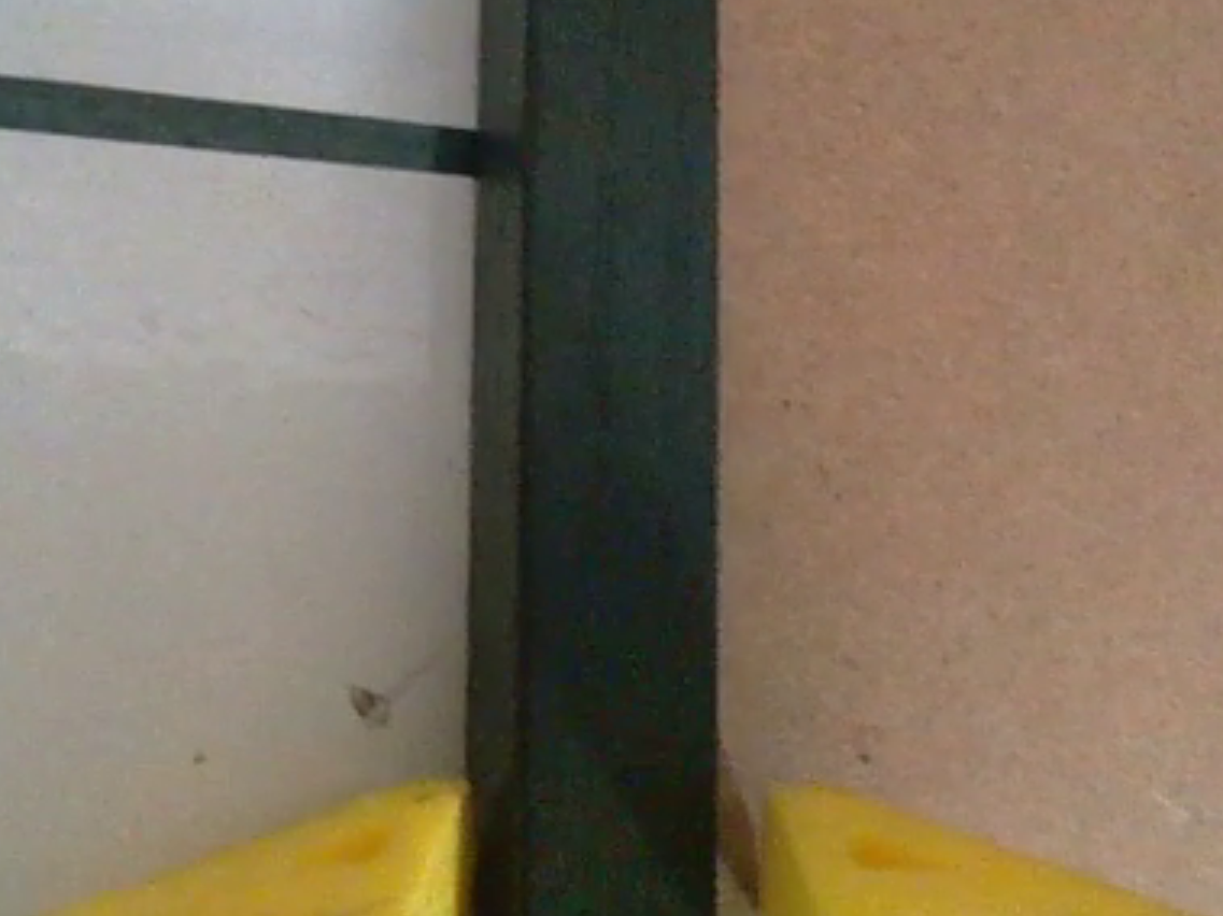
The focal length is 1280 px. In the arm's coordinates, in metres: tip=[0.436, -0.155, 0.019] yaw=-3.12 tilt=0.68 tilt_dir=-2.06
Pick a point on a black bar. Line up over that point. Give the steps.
Black bar: at (595, 75)
Going straight down, the gripper lands at: (619, 846)
Offset right in the picture: about -0.005 m
Offset up in the picture: about 0.055 m
Picture right, in the arm's axes = (cos(yaw), sin(yaw)) = (cos(-3.12), sin(-3.12)) = (-1.000, -0.022)
Picture up, in the arm's axes = (-sin(yaw), cos(yaw)) = (0.022, -1.000)
Move = offset right * picture right + offset up * picture up = -0.005 * (-1.000, -0.022) + 0.055 * (0.022, -1.000) = (0.006, -0.055) m
Target = tip + move = (0.436, -0.155) + (0.006, -0.055) = (0.442, -0.210) m
Distance to move = sqrt(0.006^2 + (-0.055)^2) = 0.055 m
Lined up already (within 0.02 m)? 0.055 >= 0.02, so no
